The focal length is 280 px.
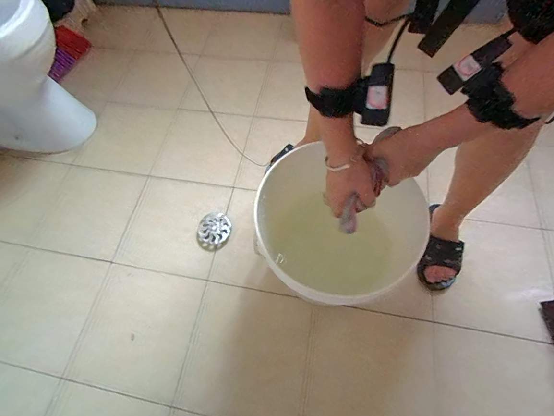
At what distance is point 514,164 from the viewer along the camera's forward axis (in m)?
0.54

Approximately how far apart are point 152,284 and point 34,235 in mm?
444

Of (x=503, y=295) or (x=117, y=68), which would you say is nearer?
(x=503, y=295)

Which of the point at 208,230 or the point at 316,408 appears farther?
the point at 208,230

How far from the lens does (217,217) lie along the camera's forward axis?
0.83 meters

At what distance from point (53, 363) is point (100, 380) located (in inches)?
7.72

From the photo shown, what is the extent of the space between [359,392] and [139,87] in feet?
4.29

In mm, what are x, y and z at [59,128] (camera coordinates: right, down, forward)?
(-824, -303, 1063)

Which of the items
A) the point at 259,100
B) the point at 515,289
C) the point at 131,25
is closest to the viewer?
the point at 515,289

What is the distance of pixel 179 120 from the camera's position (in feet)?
3.34

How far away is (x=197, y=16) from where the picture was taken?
1.28m

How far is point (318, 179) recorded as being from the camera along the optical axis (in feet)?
2.26

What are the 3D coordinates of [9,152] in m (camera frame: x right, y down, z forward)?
(-0.926, -0.194, 0.974)

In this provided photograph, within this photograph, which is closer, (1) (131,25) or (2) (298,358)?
(2) (298,358)

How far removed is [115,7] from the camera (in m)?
1.38

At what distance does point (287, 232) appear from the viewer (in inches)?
26.97

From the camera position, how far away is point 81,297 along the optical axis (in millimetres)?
887

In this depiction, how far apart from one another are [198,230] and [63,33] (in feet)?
3.73

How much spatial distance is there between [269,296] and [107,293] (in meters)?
0.46

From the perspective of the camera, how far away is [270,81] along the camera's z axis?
43.16 inches

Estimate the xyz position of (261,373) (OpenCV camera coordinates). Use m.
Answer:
(-0.036, 0.394, 0.671)

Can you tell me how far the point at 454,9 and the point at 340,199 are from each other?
316 mm

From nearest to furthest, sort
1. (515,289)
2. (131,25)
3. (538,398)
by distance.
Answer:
(538,398)
(515,289)
(131,25)
